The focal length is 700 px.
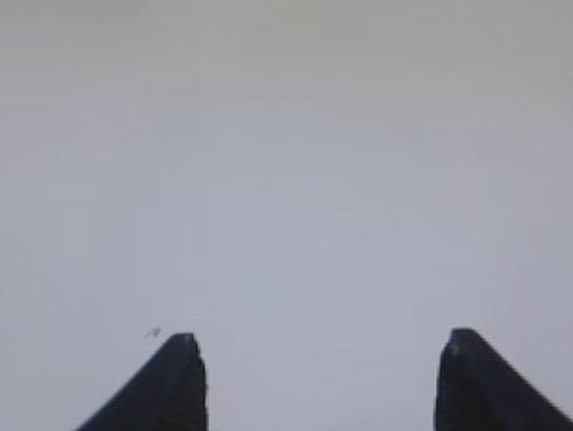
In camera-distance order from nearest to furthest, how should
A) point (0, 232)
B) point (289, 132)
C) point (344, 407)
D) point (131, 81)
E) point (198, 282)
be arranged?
point (344, 407), point (198, 282), point (0, 232), point (289, 132), point (131, 81)

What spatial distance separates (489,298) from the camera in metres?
0.373

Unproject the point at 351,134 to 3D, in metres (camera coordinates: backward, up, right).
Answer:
(-0.453, 0.053, 0.043)

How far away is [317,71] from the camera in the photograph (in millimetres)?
493

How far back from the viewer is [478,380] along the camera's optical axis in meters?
0.096

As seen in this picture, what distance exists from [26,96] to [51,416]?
0.238 meters

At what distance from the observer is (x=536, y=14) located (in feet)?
1.697

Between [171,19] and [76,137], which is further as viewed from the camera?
[171,19]

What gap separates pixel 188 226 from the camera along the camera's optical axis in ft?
1.364

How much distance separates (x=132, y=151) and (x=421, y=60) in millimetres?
211

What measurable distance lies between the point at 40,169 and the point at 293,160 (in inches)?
6.27

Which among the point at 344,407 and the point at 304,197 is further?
the point at 304,197

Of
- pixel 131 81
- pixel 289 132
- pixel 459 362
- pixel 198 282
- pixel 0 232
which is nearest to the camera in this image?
pixel 459 362

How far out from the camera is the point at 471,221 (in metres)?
0.405

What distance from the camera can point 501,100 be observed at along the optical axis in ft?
1.523

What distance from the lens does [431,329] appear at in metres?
0.365

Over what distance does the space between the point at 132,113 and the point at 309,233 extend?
6.21 inches

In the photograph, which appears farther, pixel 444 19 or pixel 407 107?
pixel 444 19

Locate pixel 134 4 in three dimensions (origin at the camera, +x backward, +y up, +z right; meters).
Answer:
(-0.551, 0.164, -0.118)

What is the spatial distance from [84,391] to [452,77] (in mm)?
310

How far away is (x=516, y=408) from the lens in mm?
89

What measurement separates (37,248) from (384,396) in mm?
215

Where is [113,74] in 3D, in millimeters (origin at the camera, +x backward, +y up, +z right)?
(-502, 100, -123)
